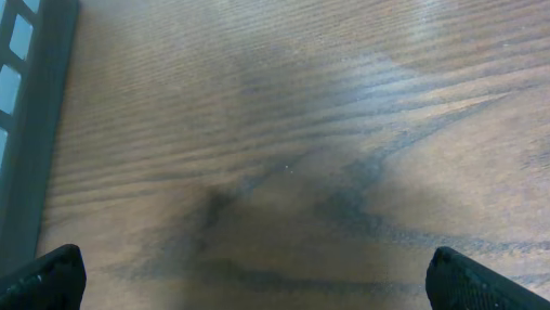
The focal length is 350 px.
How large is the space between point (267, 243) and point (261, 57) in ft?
0.373

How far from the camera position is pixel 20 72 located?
0.189 metres

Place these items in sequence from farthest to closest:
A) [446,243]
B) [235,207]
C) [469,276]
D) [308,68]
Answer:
1. [308,68]
2. [235,207]
3. [446,243]
4. [469,276]

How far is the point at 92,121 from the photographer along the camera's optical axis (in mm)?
226

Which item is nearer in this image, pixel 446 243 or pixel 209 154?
pixel 446 243

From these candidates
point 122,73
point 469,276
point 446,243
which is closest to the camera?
point 469,276

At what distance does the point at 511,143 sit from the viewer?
179mm

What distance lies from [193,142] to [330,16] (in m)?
0.118

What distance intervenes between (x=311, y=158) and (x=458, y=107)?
0.269ft

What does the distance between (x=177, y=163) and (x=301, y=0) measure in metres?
0.134

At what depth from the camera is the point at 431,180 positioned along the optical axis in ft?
0.590

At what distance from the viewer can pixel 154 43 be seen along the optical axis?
0.240 m

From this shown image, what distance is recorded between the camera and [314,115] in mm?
202

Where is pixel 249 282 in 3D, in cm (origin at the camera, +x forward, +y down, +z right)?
(17.7, 6.3, -1.3)

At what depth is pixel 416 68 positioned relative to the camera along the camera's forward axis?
0.202 metres

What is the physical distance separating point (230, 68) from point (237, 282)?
0.127 m

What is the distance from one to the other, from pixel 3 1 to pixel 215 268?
185 mm

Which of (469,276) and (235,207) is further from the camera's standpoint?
(235,207)

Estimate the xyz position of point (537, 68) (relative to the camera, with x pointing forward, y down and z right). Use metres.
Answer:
(0.190, -0.046, 0.138)

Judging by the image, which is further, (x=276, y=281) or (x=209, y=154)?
(x=209, y=154)

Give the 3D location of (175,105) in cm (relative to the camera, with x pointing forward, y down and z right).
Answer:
(22.0, -3.1, -6.3)

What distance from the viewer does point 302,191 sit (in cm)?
18.9

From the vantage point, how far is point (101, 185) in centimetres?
20.9
